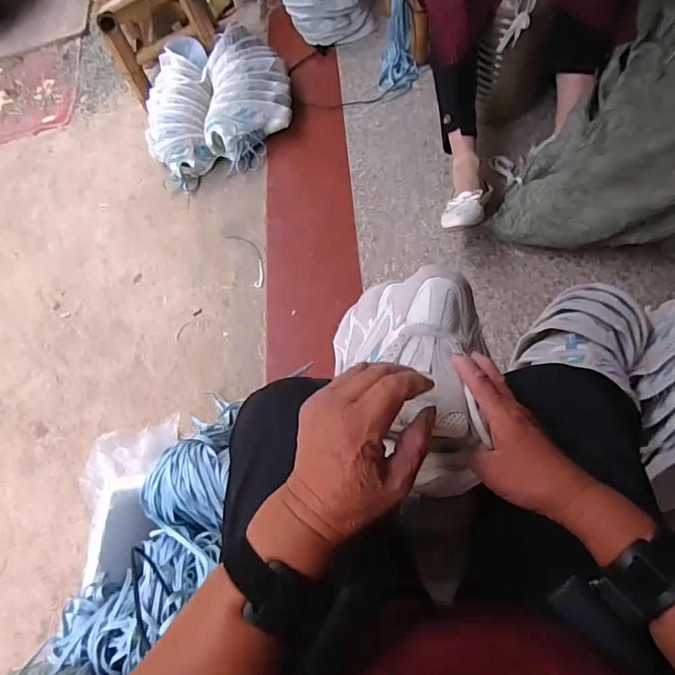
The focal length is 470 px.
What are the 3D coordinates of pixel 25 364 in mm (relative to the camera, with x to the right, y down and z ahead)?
(-736, 65, 1098)

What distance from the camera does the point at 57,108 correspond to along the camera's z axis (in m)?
1.552

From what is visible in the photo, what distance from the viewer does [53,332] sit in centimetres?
112.5

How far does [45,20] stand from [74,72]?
1.146 ft

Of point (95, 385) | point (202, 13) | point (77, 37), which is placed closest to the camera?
point (95, 385)

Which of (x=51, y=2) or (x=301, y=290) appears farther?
(x=51, y=2)

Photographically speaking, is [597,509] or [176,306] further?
[176,306]

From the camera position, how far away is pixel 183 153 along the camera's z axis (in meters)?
1.171

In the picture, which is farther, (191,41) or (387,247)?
(191,41)

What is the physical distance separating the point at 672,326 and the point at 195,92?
1.225m

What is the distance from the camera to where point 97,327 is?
43.99 inches

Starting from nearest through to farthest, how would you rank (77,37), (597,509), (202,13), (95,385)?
(597,509), (95,385), (202,13), (77,37)

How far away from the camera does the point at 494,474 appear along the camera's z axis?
0.353 meters

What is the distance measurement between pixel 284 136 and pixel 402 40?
0.436m

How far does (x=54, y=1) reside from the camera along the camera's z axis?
1746 millimetres

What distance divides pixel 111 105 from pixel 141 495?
134.3 cm

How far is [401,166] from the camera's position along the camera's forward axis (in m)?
1.172

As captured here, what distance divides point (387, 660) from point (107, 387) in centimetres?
92.8

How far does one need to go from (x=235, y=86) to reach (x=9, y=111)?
0.958 meters

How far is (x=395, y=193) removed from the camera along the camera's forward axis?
3.714ft

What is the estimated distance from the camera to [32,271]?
1230 millimetres

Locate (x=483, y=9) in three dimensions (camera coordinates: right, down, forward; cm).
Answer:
(30.8, -68.8, 97.9)

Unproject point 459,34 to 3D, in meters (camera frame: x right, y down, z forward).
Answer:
(0.248, -0.615, 0.945)
